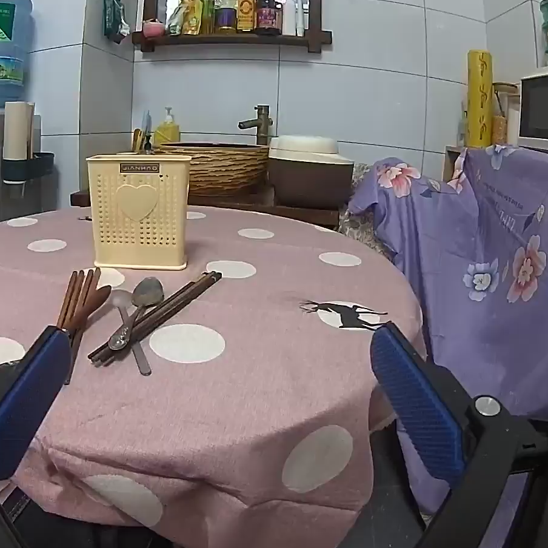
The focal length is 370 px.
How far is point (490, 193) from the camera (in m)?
0.91
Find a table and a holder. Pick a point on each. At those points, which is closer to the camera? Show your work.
Table: pixel (255, 412), depth ≈ 24.8 cm
Holder: pixel (138, 212), depth ≈ 50.0 cm
Depths: 24.8 < 50.0
Closer to the camera: table
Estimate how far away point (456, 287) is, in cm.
83.8
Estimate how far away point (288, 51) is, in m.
1.32
